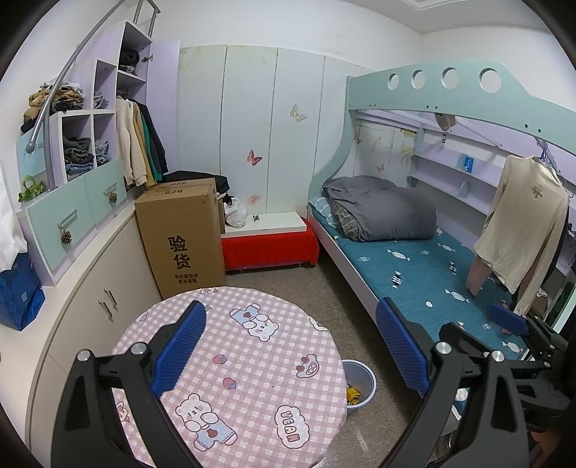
[request] whether the spot at pixel (411, 96) is farther from the viewer than the spot at pixel (447, 89)
[reply] Yep.
[request] Give me the depth of the spot at pixel (381, 145).
[reply] About 1.87 m.
[request] Determine the distance from the spot at pixel (381, 145) to the spot at pixel (440, 384).
[reply] About 2.22 m.
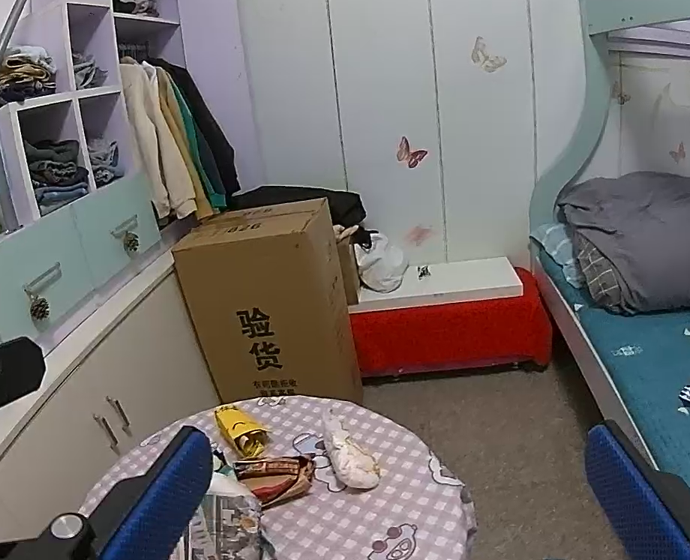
[request] whether the spot at pixel (161, 473) is farther from the viewer than the spot at pixel (362, 252)
[reply] Nope.
[request] Give me the depth of the spot at pixel (624, 558).
[reply] About 0.92 m.
[request] Determine the distance from the spot at pixel (624, 558) to the spot at pixel (334, 91).
[reply] About 1.94 m.
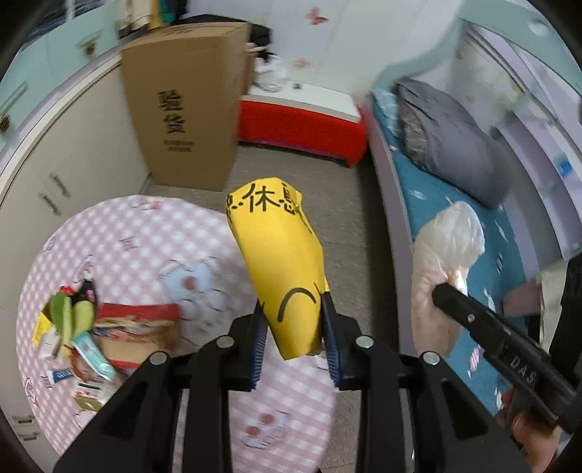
[request] whether the spot at pixel (264, 126) is farther from the viewer than the spot at pixel (221, 132)
[reply] Yep.
[request] Give me the depth of the spot at pixel (434, 230).
[reply] About 0.14 m.
[request] Determine the distance from the spot at pixel (264, 126) to the spot at pixel (125, 159).
[reply] About 0.78 m.
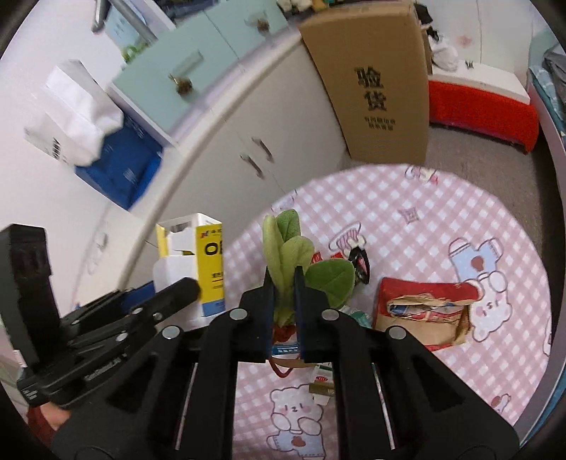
[request] whether the spot at pixel (321, 159) is farther from the viewer than the spot at pixel (460, 276)
[reply] Yep.
[request] Give me the depth of the spot at pixel (198, 179).
[reply] About 0.54 m.
[request] Determine the distance from the spot at pixel (318, 124) to the spot at pixel (327, 403).
[reply] About 0.98 m.
